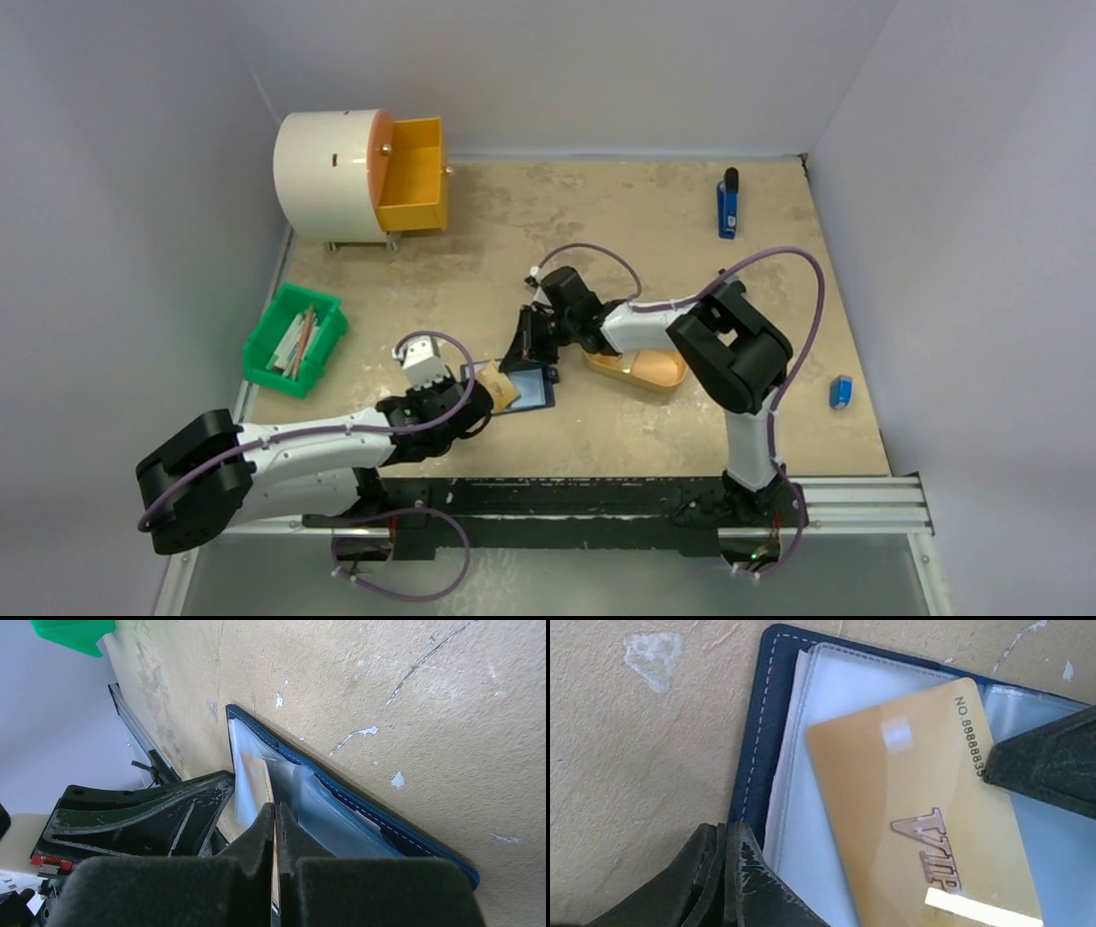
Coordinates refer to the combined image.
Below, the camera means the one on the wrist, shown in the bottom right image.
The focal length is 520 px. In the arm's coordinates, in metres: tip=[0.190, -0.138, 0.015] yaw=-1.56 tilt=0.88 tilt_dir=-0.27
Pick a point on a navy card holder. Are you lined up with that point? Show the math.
Navy card holder: pixel (778, 692)
Spot straight below the gripper: (720, 832)
Offset right in the picture: about 0.016 m
Offset up in the picture: about 0.042 m
Picture right, in the arm's axes = (cos(yaw), sin(yaw)) = (cos(-1.56), sin(-1.56)) = (0.011, -1.000)
Picture up, in the arm's axes = (-sin(yaw), cos(yaw)) = (1.000, 0.011)
Move = offset right * picture right + offset up * picture up = 0.016 * (0.011, -1.000) + 0.042 * (1.000, 0.011) = (0.042, -0.016) m
Goal = tip + move = (0.190, -0.138) + (0.042, -0.016) = (0.232, -0.154) m
Distance to move = sqrt(0.042^2 + (-0.016)^2) = 0.045 m
Lined up (within 0.02 m)? 0.045 >= 0.02, so no
